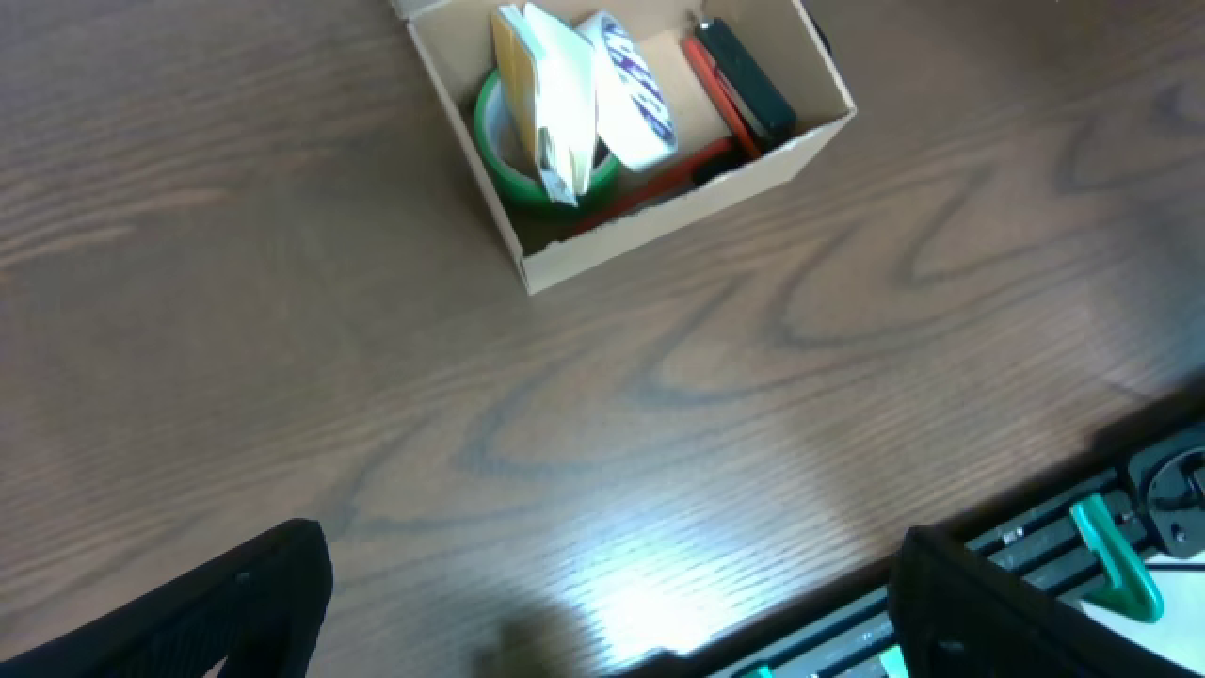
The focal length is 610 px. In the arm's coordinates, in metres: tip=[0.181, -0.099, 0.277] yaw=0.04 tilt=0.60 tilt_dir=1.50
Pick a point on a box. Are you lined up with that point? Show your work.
Box: at (465, 68)
Where the gripper would land if lowered straight down: (569, 458)
Error right in the picture ≈ -0.067 m
Error up in the picture ≈ 0.229 m
Picture right, in the arm's axes = (cos(yaw), sin(yaw)) = (cos(0.04), sin(0.04)) = (0.999, 0.040)
Picture up, in the arm's axes = (-sin(yaw), cos(yaw)) = (-0.040, 0.999)
Move = error right * picture right + error up * picture up = -0.067 * (0.999, 0.040) + 0.229 * (-0.040, 0.999) = (-0.076, 0.226) m
Goal = tip + move = (0.181, -0.099) + (-0.076, 0.226) = (0.105, 0.127) m
Length of the move = sqrt((-0.076)^2 + 0.226^2) = 0.238 m
Lined up (within 0.02 m)? 0.238 >= 0.02, so no
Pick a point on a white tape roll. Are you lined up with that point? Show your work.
White tape roll: at (637, 132)
Where the gripper would land if lowered straight down: (569, 458)
Error right in the picture ≈ 0.031 m
Error up in the picture ≈ 0.178 m
Picture right, in the arm's axes = (cos(yaw), sin(yaw)) = (cos(0.04), sin(0.04)) = (0.999, 0.040)
Picture up, in the arm's axes = (-sin(yaw), cos(yaw)) = (-0.040, 0.999)
Move = error right * picture right + error up * picture up = 0.031 * (0.999, 0.040) + 0.178 * (-0.040, 0.999) = (0.024, 0.179) m
Goal = tip + move = (0.181, -0.099) + (0.024, 0.179) = (0.205, 0.080) m
Length of the move = sqrt(0.024^2 + 0.179^2) = 0.181 m
Lined up (within 0.02 m)? 0.181 >= 0.02, so no
